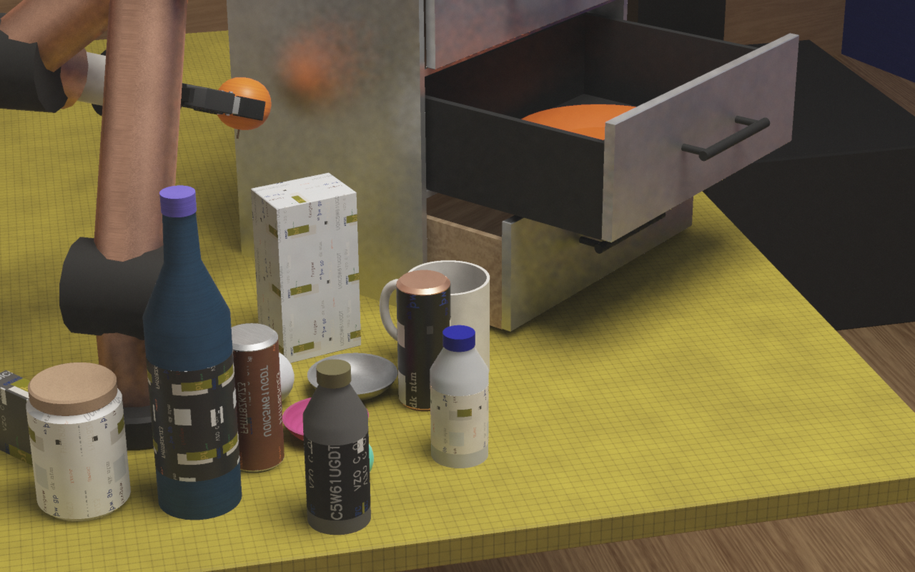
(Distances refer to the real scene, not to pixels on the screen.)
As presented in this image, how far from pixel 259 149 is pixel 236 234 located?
0.170 meters

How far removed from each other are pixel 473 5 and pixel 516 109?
0.776 feet

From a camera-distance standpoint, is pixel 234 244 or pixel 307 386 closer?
pixel 307 386

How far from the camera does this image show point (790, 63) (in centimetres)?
206.6

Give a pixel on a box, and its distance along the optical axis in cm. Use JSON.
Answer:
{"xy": [307, 264], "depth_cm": 190.5}

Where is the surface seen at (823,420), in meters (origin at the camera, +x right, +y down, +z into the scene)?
(0.359, 0.132, 1.822)

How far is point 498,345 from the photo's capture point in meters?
1.974

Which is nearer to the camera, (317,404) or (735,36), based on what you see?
(317,404)

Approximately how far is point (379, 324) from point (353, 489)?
42.2 cm

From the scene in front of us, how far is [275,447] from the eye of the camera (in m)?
1.731

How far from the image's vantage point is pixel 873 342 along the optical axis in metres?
3.810

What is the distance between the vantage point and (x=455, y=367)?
5.594 ft

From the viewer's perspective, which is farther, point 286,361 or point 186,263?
point 286,361

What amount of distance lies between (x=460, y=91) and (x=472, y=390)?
1.558ft

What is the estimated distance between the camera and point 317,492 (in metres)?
1.625

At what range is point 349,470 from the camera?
5.291 ft

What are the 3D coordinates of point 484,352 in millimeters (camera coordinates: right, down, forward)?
(27, 68, 1893)

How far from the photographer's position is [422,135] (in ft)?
6.417
